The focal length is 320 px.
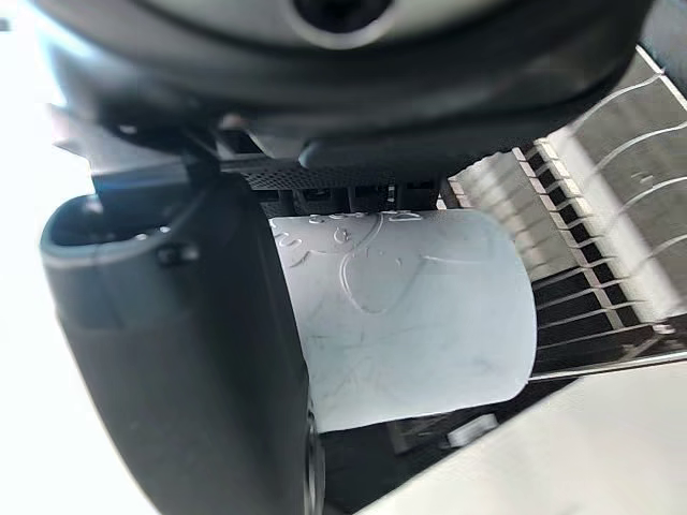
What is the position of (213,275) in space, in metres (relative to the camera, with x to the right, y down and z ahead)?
(-0.019, 0.002, 0.046)

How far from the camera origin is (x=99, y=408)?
4.6cm

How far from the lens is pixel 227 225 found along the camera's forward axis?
0.161ft

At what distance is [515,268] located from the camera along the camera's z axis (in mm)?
97

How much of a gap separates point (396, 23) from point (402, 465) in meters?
0.364

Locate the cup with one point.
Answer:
(413,317)

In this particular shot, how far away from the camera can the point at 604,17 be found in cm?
4.0

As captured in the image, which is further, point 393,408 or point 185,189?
point 393,408

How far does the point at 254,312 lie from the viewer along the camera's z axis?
0.178 ft

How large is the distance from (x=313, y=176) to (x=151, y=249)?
0.149ft

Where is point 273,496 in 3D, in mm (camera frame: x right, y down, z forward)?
(-14, 43, 60)

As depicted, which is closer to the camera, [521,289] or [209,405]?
[209,405]

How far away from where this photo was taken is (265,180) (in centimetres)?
8.2

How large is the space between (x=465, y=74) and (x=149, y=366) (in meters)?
0.056

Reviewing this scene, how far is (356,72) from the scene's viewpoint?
0.130 feet

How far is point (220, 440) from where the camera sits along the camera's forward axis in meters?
0.052
